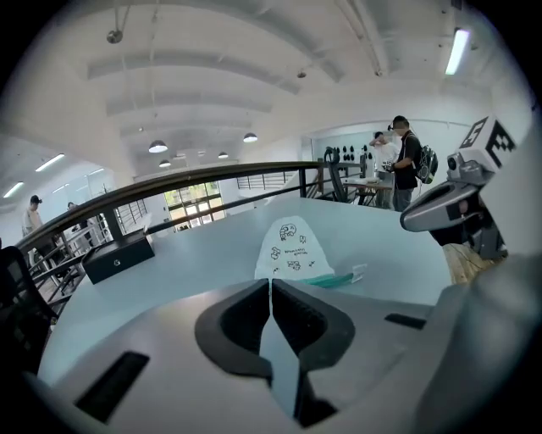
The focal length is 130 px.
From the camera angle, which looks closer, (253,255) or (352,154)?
(253,255)

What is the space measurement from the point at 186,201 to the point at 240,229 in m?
7.141

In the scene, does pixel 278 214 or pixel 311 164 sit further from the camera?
pixel 311 164

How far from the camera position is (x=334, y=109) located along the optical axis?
3024mm

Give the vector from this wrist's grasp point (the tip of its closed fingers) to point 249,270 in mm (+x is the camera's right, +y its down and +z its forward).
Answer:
(-53, 67, 157)

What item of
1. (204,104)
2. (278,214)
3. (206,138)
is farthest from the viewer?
(206,138)

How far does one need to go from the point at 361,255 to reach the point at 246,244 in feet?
1.020

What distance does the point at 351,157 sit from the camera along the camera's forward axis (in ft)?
14.407

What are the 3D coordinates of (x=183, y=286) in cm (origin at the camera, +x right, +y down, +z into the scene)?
(-18.8, 15.2, 22.6)

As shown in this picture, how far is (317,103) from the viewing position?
10.760 feet

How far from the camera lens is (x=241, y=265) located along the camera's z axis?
28.6cm

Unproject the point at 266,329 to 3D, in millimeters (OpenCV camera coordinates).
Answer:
(-5, 157, 144)

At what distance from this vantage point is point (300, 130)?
13.555ft

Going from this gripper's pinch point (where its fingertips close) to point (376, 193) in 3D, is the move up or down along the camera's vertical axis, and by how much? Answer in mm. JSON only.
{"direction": "up", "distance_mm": 344}

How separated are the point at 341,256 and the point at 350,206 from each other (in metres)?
0.441

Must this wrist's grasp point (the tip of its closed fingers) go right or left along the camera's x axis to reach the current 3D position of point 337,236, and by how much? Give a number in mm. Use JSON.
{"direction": "right", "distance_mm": 192}

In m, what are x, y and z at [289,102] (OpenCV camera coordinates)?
(0.720, -4.287, 3.842)

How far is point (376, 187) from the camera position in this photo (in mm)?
1267

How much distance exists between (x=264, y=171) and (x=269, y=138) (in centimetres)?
530.3

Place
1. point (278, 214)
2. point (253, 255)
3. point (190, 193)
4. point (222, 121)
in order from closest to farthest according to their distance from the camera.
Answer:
point (253, 255), point (278, 214), point (222, 121), point (190, 193)

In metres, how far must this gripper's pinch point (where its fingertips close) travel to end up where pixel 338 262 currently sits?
0.207

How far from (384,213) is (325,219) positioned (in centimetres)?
29.9

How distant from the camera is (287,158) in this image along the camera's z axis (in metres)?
5.131

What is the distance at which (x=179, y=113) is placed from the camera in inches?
120.72

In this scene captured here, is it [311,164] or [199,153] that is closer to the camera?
[311,164]

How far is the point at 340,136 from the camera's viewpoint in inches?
169.61

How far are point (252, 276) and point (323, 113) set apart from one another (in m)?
4.949
